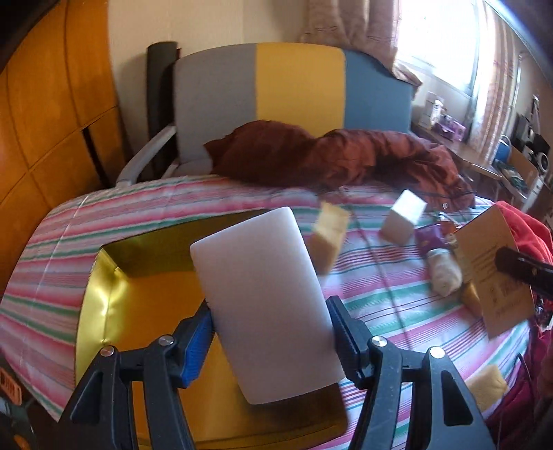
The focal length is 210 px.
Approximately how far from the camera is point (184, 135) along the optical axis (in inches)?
32.30

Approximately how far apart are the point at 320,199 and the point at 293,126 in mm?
159

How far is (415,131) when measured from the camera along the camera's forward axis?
912mm

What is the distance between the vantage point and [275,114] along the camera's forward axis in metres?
0.776

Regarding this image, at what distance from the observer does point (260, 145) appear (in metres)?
0.374

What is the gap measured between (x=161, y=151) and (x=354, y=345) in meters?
1.112

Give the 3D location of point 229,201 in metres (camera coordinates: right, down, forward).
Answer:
(-0.076, -0.071, 0.374)

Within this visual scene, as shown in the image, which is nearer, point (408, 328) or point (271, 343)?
point (271, 343)

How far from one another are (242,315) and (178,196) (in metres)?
0.363

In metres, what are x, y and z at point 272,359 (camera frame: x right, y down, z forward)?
(0.000, 0.060, 0.097)

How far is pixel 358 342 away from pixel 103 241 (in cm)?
44.1

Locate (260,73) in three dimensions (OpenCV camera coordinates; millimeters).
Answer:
(-46, -686, 670)

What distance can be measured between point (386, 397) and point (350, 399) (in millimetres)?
179

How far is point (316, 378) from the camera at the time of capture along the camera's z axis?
0.094m

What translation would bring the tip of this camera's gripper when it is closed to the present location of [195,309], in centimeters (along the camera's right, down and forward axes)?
(-9.3, 5.0, 11.1)

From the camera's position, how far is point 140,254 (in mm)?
273

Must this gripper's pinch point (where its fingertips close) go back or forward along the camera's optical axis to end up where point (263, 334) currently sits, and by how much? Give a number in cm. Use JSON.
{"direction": "back", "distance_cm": 3.3}

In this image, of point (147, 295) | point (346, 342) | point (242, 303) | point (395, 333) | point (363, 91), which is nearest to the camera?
point (346, 342)

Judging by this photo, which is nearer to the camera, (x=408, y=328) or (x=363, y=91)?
(x=408, y=328)

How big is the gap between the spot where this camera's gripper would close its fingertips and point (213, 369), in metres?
0.138

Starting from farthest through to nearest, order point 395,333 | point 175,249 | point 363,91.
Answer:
point 363,91 > point 175,249 > point 395,333

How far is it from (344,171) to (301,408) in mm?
368

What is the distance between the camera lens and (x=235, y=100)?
73.8cm

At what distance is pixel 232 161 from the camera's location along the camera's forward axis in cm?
41.0

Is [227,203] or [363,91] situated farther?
[363,91]

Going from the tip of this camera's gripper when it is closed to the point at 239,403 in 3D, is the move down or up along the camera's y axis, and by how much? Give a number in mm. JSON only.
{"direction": "down", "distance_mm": 132}

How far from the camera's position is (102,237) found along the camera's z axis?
326mm
